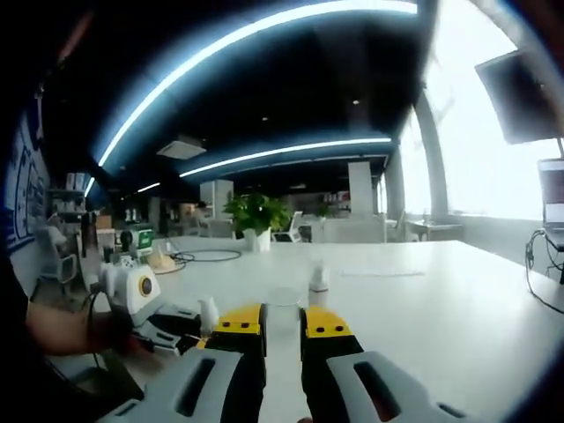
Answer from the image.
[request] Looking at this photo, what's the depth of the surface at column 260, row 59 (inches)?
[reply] About 64.1 in
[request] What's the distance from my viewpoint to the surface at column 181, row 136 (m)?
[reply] About 3.051 m
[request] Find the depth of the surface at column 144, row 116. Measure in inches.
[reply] About 82.7 in
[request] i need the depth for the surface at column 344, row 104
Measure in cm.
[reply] About 260.8 cm
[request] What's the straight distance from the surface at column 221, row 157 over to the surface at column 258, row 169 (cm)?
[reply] About 136.5 cm
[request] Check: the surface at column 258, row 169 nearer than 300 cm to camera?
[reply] Nope
